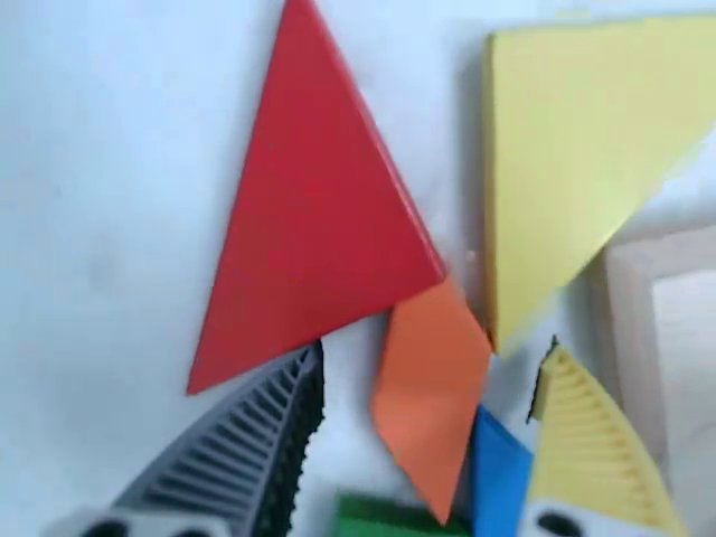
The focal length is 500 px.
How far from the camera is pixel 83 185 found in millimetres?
114

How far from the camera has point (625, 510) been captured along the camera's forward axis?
0.07 metres

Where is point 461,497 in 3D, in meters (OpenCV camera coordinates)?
(0.027, 0.060, 0.133)

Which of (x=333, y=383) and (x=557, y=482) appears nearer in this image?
(x=557, y=482)

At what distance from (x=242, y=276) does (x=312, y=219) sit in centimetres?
2.1

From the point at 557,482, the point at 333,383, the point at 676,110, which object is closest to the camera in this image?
the point at 557,482

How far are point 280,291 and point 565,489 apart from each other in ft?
0.22

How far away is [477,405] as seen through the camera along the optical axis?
0.12 metres

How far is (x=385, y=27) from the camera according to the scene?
0.11 m

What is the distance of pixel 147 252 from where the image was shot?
0.12m

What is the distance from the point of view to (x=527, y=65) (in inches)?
3.94

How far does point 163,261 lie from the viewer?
11.8cm

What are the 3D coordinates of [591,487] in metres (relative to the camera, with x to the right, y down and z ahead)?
(0.035, 0.033, 0.077)

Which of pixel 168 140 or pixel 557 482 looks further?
pixel 168 140

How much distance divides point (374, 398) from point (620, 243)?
0.07 m

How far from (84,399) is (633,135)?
0.458 ft

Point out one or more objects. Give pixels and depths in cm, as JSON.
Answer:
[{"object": "red triangle", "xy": [313, 236], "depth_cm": 11.1}]

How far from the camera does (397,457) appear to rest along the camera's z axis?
0.12m
